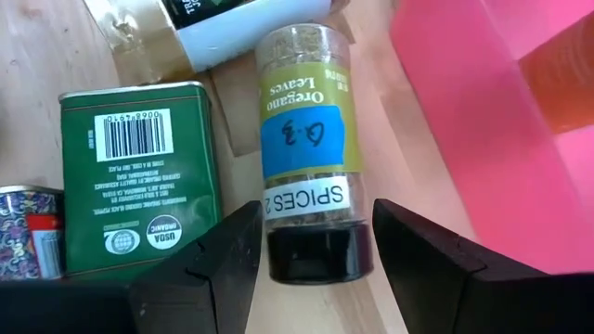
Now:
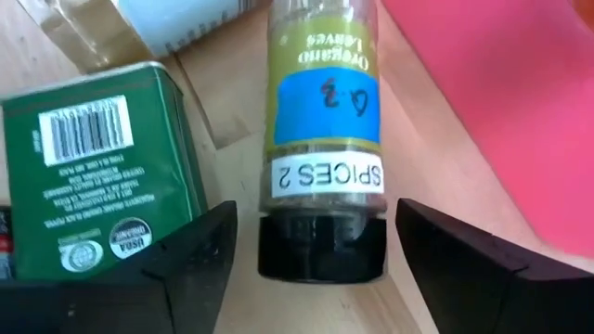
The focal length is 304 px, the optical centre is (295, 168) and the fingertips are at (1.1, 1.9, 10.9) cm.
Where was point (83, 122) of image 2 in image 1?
[132, 128]
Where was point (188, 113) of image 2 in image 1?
[214, 122]
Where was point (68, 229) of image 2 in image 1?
[112, 218]
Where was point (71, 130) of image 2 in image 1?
[120, 133]
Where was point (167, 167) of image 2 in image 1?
[199, 175]
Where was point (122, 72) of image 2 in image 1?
[168, 88]
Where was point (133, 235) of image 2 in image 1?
[166, 229]
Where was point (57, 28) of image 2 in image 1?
[126, 52]
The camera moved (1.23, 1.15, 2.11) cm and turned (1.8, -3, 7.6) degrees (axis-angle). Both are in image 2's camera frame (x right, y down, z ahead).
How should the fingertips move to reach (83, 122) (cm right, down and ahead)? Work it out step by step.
In image 1: (132, 128)
Lens distortion: small
Without the rotation = (132, 128) rotated by (-1.8, 3, -7.6) degrees = (149, 159)
Shift in x = 149 - 83 = 66 px
Pixels from centre = 149 - 295 = -146 px
Depth = (focal length * move right - pixels from centre * move ahead) / shift = (304 * 1.23 - (-146) * 2.11) / 66 = (373.92 - (-308.06)) / 66 = 681.98 / 66 = 10.3 cm
Right of the camera = (x - centre x) * depth / focal length = (83 - 295) * 10.3 / 304 = -7.2 cm
Down from the camera = (y - centre y) * depth / focal length = (122 - 168) * 10.3 / 304 = -1.6 cm
From the fingertips = (right, down, depth) - fingertips = (-7.2, -1.6, 10.3) - (1.1, 1.9, 10.9) = (-8.3, -3.5, -0.6) cm
If I closed now, would that point be between the fingertips? no
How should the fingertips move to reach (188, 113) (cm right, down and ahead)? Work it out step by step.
In image 1: (214, 122)
Lens distortion: small
Without the rotation = (214, 122) rotated by (-1.8, 3, -7.6) degrees = (226, 142)
Shift in x = 226 - 188 = 38 px
Pixels from centre = 226 - 295 = -69 px
Depth = (focal length * move right - pixels from centre * move ahead) / shift = (304 * 1.23 - (-69) * 2.11) / 38 = (373.92 - (-145.59)) / 38 = 519.51 / 38 = 13.7 cm
Right of the camera = (x - centre x) * depth / focal length = (188 - 295) * 13.7 / 304 = -4.8 cm
Down from the camera = (y - centre y) * depth / focal length = (113 - 168) * 13.7 / 304 = -2.5 cm
From the fingertips = (right, down, depth) - fingertips = (-4.8, -2.5, 13.7) - (1.1, 1.9, 10.9) = (-5.9, -4.4, 2.8) cm
If I closed now, would that point be between the fingertips? no
